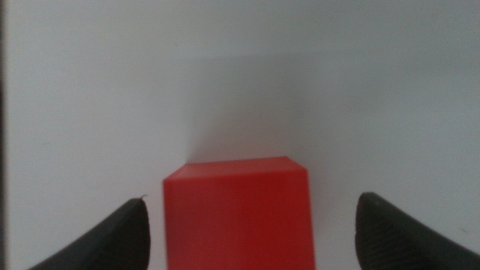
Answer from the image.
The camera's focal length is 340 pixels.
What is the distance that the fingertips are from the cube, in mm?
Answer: 7
